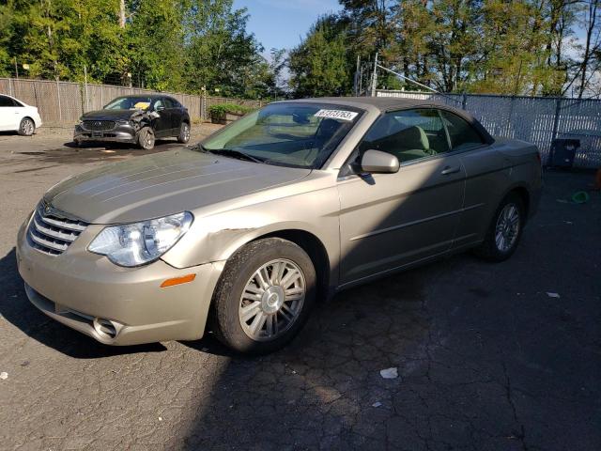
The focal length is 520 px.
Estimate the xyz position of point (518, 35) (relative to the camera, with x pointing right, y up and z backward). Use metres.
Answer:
(13.18, 11.48, -31.56)

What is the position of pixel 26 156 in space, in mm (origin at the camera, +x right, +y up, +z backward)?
(-6751, 1702, -12898)

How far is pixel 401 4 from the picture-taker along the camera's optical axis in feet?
112

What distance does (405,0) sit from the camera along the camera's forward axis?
1336 inches

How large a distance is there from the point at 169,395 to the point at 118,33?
30.9 m

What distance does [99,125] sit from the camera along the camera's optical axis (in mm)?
14430

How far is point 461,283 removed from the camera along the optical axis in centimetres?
470

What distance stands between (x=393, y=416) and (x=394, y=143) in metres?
2.17

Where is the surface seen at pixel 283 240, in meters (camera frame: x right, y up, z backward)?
(-0.11, -0.09, -3.29)

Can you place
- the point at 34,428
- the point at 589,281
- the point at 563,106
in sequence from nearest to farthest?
the point at 34,428, the point at 589,281, the point at 563,106

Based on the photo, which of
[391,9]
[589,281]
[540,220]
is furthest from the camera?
[391,9]

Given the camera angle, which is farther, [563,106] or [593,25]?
[593,25]

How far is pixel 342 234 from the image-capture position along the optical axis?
357 cm

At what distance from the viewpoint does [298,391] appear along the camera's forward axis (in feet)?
9.71

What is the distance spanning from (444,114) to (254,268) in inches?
102

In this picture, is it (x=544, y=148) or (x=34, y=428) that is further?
(x=544, y=148)

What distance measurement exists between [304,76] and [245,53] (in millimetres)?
6129

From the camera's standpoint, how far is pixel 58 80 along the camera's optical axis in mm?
26625

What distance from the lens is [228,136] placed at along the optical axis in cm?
450

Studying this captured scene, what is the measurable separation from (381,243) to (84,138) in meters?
13.0

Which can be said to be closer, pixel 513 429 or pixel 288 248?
pixel 513 429

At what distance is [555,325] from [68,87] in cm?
2505

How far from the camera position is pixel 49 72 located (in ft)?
93.4
